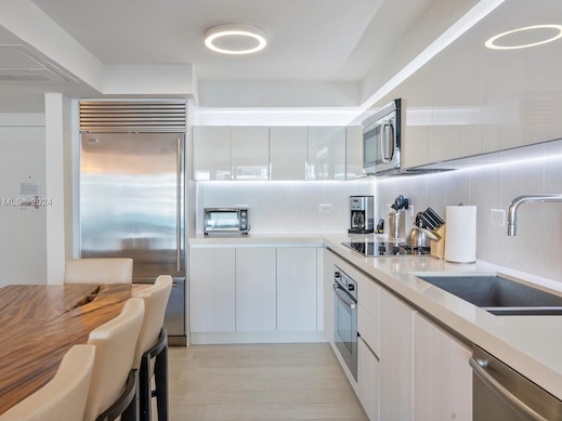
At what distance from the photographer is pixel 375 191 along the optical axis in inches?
154

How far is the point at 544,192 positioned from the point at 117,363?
1842mm

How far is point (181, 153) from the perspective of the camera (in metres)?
3.17

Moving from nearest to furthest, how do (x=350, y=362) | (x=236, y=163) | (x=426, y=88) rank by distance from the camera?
(x=426, y=88) < (x=350, y=362) < (x=236, y=163)

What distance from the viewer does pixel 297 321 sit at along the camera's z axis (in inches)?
131

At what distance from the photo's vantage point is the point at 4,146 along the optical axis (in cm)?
366

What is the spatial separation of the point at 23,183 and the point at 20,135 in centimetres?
52

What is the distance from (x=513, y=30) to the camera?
1.32 m

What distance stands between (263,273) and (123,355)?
2.22 meters

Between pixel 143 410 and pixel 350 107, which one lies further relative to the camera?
pixel 350 107

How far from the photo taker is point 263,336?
3.35 meters

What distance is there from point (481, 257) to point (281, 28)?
191 centimetres

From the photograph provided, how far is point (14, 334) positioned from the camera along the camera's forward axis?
1.32 meters

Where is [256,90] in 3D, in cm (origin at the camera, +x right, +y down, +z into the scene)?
(-26, -124, 359)

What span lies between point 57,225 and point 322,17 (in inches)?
106

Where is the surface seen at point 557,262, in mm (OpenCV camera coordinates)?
(1160, 217, 1571)

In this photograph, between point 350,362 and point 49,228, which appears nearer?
point 350,362

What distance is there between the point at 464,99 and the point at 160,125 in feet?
8.12

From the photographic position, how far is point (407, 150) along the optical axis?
224 cm

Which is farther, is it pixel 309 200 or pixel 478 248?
pixel 309 200

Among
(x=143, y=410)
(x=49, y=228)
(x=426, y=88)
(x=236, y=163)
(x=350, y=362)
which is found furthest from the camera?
(x=236, y=163)

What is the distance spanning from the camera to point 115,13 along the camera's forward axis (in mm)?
2117

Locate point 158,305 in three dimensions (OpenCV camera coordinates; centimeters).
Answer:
(-56, 43, 159)
